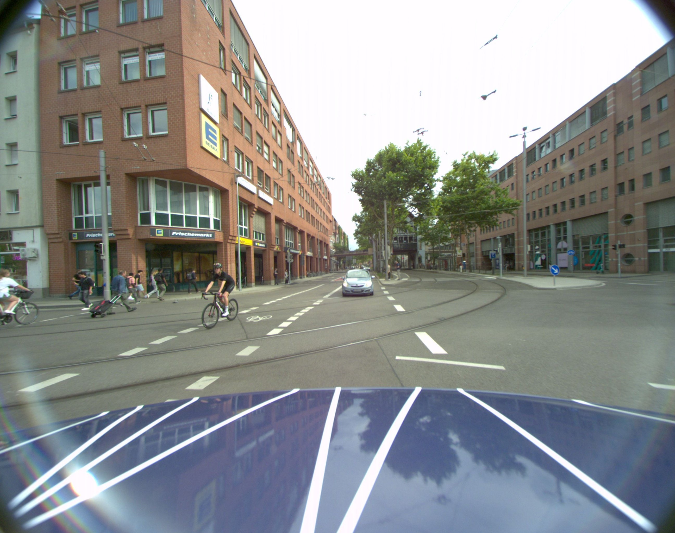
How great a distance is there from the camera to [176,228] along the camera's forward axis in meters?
15.1

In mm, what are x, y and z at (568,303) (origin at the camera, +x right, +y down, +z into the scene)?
(9099, 1339, 9396)

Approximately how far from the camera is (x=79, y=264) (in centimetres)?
1522

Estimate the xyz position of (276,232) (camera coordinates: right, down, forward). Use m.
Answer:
(-6.76, -3.93, 25.57)

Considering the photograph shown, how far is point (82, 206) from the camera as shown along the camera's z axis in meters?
14.9

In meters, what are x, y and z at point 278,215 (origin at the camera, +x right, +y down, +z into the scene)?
(-6.72, -5.94, 26.35)

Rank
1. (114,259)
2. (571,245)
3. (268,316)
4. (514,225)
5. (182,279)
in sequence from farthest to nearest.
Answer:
(514,225)
(571,245)
(182,279)
(114,259)
(268,316)

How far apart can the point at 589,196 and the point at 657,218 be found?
7.50 metres

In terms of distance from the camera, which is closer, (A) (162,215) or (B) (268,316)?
(B) (268,316)

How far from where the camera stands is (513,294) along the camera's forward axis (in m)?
12.6

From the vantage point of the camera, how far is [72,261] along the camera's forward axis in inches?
589

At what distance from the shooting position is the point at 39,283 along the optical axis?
14.7 meters

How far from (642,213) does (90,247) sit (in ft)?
150

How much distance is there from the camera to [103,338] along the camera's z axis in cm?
617

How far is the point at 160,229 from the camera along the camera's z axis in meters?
14.4

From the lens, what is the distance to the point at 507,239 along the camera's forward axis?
47.5m

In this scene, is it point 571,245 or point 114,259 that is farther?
point 571,245

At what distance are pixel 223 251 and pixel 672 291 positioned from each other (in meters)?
25.6

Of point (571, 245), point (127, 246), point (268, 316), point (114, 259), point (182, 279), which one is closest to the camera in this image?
point (268, 316)

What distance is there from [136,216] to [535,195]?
50.0 metres

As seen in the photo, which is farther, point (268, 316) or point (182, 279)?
point (182, 279)

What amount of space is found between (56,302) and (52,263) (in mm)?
2857

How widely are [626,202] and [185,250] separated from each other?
4186 centimetres
